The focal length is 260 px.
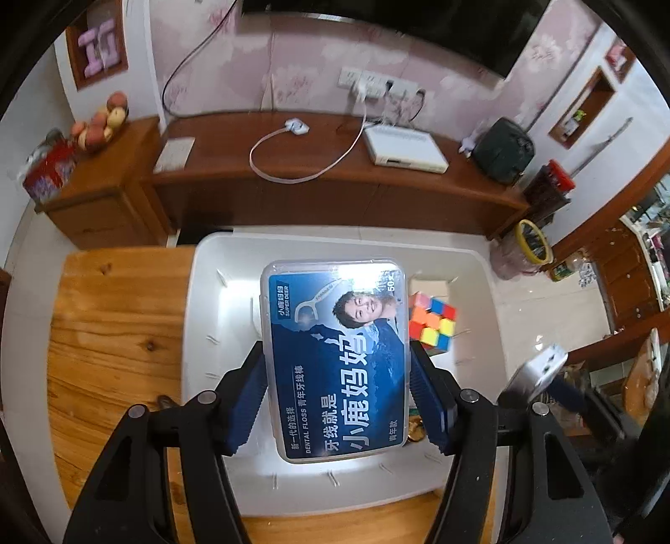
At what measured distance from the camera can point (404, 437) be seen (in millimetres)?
94

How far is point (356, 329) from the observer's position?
0.10 m

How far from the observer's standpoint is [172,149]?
2.320 ft

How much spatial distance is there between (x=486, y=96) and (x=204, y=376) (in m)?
1.40

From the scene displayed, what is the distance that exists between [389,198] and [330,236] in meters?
0.30

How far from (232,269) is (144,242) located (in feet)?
2.65

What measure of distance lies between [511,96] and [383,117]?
69.3cm

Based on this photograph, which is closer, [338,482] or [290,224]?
[338,482]

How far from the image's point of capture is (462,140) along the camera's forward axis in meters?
1.06

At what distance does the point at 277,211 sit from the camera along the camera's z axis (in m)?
0.96

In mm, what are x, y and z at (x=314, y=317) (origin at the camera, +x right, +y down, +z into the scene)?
(-8, 14, 94)

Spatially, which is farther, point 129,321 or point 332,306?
point 129,321

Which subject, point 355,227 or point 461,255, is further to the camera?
point 355,227

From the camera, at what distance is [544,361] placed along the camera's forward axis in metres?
0.11

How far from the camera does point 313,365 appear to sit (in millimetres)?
93

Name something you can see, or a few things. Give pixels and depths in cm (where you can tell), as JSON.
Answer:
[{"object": "wooden table", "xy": [113, 335]}, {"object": "wooden TV bench", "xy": [335, 188], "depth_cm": 86.6}, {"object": "clear dental floss box", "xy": [335, 356]}, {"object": "white bin", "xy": [197, 301], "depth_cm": 19.6}, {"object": "multicoloured puzzle cube", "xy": [434, 322], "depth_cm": 25.4}]

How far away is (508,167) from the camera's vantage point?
905 mm

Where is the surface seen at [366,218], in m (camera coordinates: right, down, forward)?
(0.129, -0.265, 1.075)
